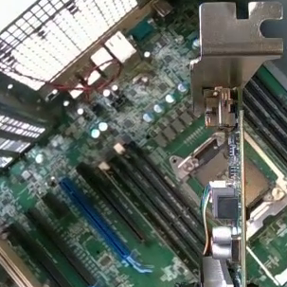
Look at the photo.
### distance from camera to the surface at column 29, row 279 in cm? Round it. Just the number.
34

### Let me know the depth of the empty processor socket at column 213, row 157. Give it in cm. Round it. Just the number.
33

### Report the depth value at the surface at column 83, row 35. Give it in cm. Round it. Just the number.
30

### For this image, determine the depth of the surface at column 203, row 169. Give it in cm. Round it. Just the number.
33

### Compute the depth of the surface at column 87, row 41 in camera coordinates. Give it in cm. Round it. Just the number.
31

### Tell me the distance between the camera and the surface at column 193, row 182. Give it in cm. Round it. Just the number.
33

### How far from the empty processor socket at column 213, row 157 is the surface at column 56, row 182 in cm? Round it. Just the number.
15

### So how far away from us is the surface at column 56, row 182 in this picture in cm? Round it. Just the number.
35

